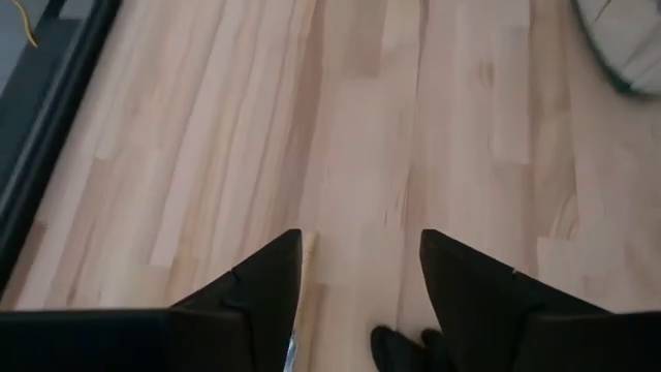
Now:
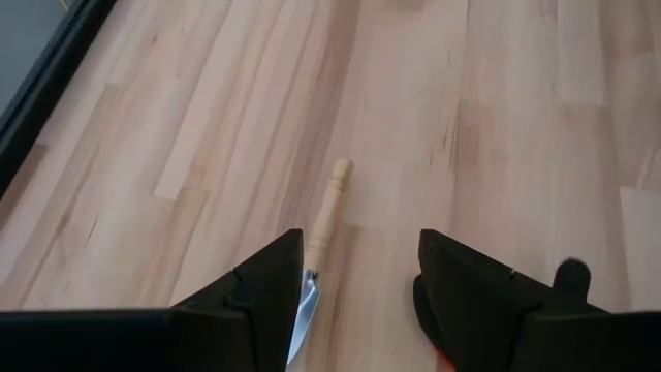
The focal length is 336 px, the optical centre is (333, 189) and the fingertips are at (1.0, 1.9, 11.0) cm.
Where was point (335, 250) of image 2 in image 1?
[308, 308]
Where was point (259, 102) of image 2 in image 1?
[236, 174]
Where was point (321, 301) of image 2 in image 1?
[299, 351]
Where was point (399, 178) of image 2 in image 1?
[359, 239]
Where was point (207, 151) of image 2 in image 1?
[193, 221]
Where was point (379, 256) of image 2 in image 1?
[344, 310]
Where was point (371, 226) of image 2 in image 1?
[336, 284]
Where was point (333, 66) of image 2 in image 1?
[299, 136]
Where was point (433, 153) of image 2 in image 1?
[387, 215]
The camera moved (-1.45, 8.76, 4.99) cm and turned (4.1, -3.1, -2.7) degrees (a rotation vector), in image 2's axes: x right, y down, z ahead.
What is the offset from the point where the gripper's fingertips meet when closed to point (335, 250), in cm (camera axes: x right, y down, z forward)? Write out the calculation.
Match in image 1: (308, 308)
Lens distortion: small
With the camera's turn undone = (308, 308) rotated by (-4.1, 3.1, 2.7) degrees = (319, 334)
Disparity in y = 334 - 250 = 84 px
Pixels from centre = 334 - 189 = 145 px
Depth = (focal length * move down - pixels from centre * move ahead) / disparity = (336 * 8.76 - 145 * 4.99) / 84 = (2943.36 - 723.55) / 84 = 2219.81 / 84 = 26.4 cm
Right of the camera = (x - centre x) * depth / focal length = (335 - 333) * 26.4 / 336 = 0.2 cm
Down from the camera = (y - centre y) * depth / focal length = (250 - 189) * 26.4 / 336 = 4.8 cm
From the fingertips = (right, down, depth) - fingertips = (0.2, 4.8, 26.4) - (1.0, 1.9, 11.0) = (-0.8, 2.9, 15.4) cm
Between the fingers? no
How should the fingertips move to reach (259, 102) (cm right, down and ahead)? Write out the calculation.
Match in image 1: (236, 174)
Lens distortion: small
With the camera's turn undone = (236, 174) rotated by (-4.1, 3.1, 2.7) degrees = (256, 194)
Disparity in y = 194 - 102 = 92 px
Pixels from centre = 194 - 189 = 5 px
Depth = (focal length * move down - pixels from centre * move ahead) / disparity = (336 * 8.76 - 5 * 4.99) / 92 = (2943.36 - 24.95) / 92 = 2918.41 / 92 = 31.7 cm
Right of the camera = (x - centre x) * depth / focal length = (259 - 333) * 31.7 / 336 = -7.0 cm
Down from the camera = (y - centre y) * depth / focal length = (102 - 189) * 31.7 / 336 = -8.2 cm
From the fingertips = (right, down, depth) - fingertips = (-7.0, -8.2, 31.7) - (1.0, 1.9, 11.0) = (-8.0, -10.1, 20.7) cm
Between the fingers? no
